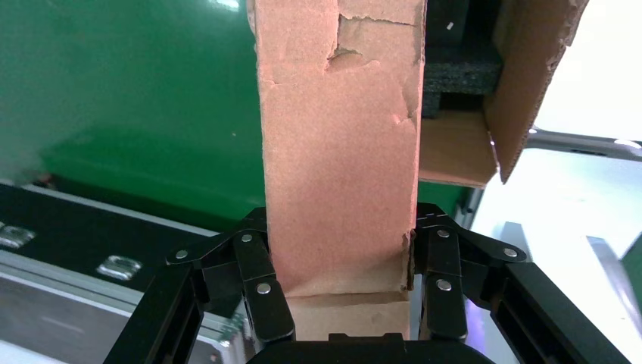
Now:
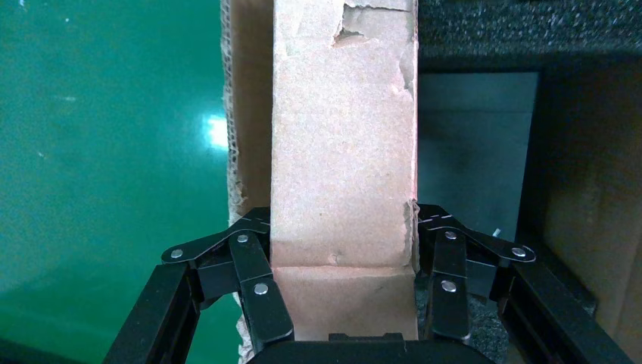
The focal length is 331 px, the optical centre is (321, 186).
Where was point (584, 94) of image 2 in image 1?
out of view
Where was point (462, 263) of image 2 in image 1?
on the gripper
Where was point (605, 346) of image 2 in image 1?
on the gripper
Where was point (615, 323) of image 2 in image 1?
[498, 80]
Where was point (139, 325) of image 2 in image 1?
on the gripper
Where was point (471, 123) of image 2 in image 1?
out of view
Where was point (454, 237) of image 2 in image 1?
on the gripper
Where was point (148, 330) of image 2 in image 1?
on the gripper
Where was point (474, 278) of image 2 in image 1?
on the gripper
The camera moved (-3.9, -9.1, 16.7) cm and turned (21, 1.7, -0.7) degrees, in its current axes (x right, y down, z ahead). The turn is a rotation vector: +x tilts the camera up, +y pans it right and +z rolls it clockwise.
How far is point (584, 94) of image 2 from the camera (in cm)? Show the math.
Same point in image 1: out of view, so can't triangulate
Depth ≈ 31.8 cm
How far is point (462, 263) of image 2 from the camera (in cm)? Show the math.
Same point in image 1: it moves with the camera, so can't triangulate
Depth ≈ 10.6 cm
